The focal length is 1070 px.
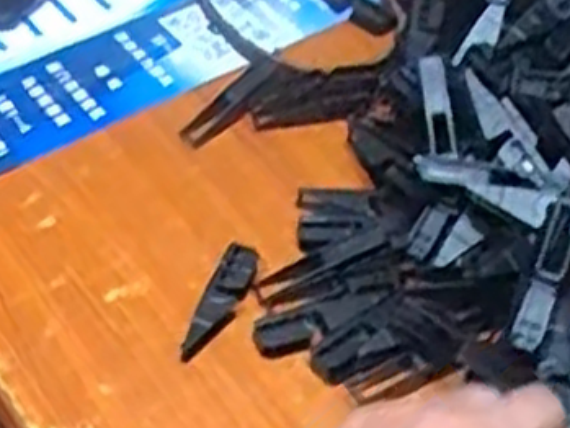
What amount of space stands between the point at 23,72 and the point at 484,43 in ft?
0.821

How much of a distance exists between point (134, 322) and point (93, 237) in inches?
2.20

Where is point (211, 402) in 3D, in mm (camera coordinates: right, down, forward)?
(-32, 81, 462)

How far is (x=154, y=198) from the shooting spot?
1.772ft

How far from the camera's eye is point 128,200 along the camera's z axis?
536 millimetres

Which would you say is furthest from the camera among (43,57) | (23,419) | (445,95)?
(43,57)

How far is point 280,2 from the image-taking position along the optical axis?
657mm

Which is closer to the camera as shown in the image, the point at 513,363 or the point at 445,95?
the point at 513,363

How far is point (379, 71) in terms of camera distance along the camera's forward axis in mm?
602

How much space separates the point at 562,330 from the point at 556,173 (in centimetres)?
7.4

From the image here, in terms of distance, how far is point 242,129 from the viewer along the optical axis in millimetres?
578

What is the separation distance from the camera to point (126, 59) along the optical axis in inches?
23.97

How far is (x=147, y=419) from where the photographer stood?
453 mm

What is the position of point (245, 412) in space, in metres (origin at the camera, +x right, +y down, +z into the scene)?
(-0.017, 0.085, 0.463)

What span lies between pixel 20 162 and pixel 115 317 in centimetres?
11.1

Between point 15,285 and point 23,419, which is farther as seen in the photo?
point 15,285

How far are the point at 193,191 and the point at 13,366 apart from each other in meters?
0.135

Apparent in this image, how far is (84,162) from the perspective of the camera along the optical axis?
55.1 centimetres

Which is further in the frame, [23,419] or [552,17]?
[552,17]

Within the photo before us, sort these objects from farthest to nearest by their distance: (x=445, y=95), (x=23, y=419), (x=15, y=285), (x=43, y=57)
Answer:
1. (x=43, y=57)
2. (x=445, y=95)
3. (x=15, y=285)
4. (x=23, y=419)

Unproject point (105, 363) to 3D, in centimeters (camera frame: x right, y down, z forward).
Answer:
(-7.9, 6.5, 46.8)

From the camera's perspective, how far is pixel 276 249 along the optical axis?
20.61 inches

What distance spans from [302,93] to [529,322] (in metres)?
0.204
